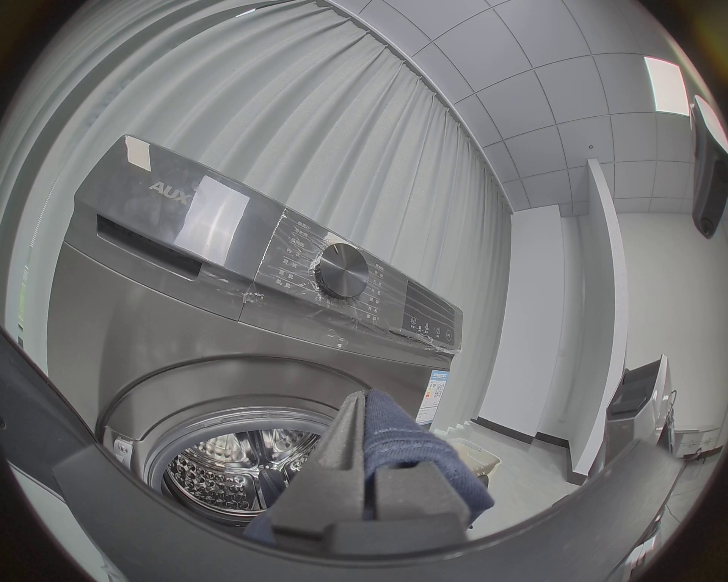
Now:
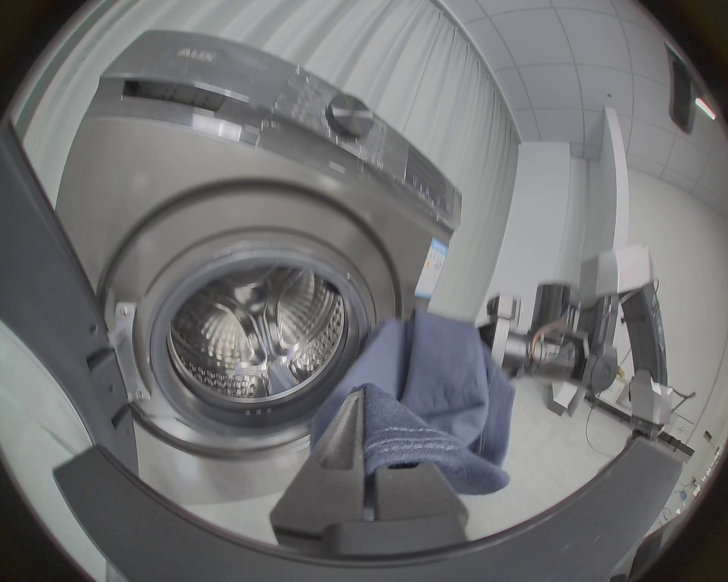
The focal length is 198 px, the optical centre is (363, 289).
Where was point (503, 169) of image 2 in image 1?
[499, 244]
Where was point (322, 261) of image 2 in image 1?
[314, 421]
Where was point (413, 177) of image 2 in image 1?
[411, 319]
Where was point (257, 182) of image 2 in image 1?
[244, 356]
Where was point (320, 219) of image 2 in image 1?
[312, 381]
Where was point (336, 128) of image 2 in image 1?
[326, 291]
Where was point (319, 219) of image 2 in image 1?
[310, 382]
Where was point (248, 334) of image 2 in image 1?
[241, 440]
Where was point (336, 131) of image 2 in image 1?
[327, 294]
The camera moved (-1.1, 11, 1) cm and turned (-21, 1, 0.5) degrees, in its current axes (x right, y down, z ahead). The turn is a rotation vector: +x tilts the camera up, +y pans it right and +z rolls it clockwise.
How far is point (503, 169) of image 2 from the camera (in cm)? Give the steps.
Same point in image 1: (499, 244)
Lens distortion: too large to triangulate
Depth by eye ~ 176.3 cm
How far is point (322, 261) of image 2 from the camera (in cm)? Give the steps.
Same point in image 1: (314, 421)
Lens distortion: too large to triangulate
Depth by eye ~ 24.4 cm
